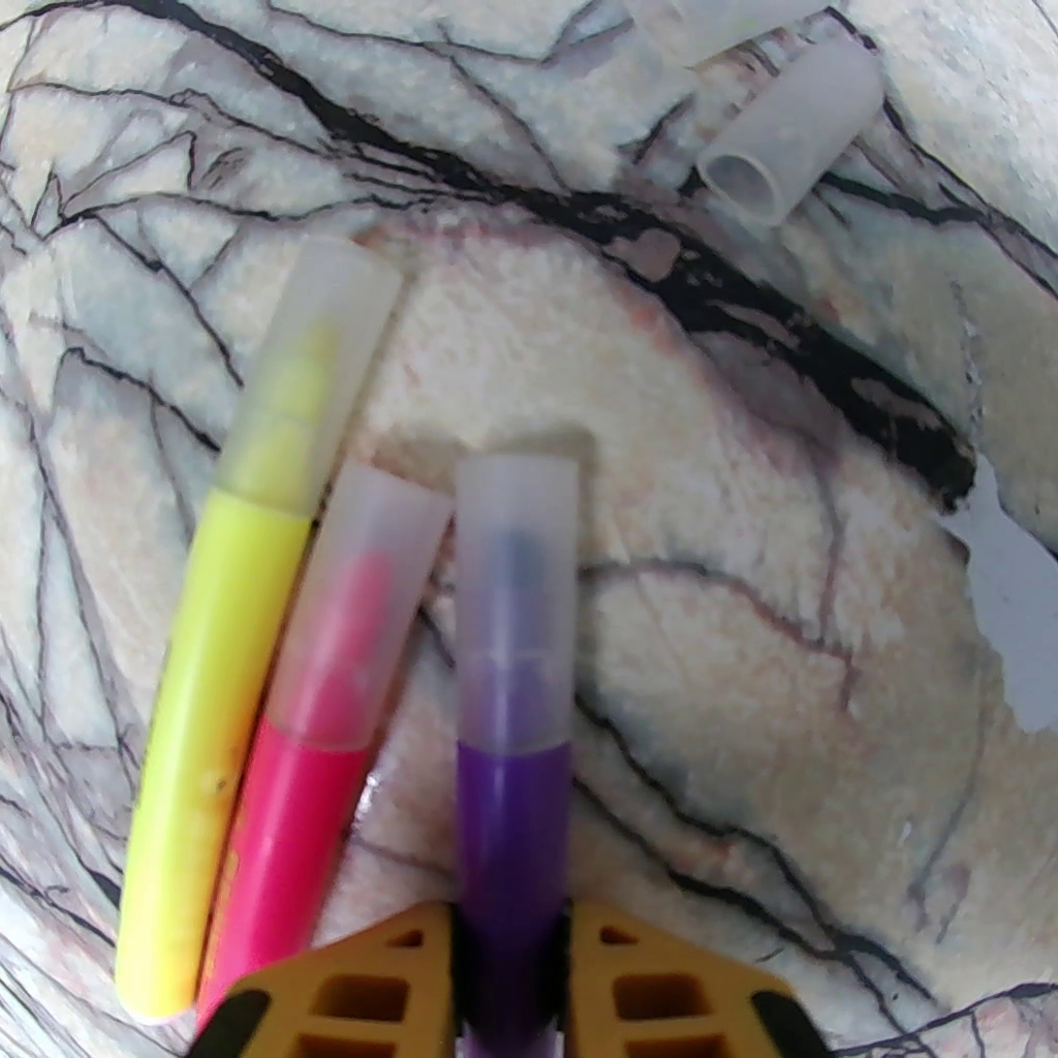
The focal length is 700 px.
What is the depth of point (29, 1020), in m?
0.102
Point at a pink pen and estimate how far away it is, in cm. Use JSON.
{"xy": [384, 527], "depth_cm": 8.3}
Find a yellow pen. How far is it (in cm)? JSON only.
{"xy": [338, 299], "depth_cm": 9.0}
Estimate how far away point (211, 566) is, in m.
0.082
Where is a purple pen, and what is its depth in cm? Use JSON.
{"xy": [518, 504], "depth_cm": 8.2}
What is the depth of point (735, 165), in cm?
9.1
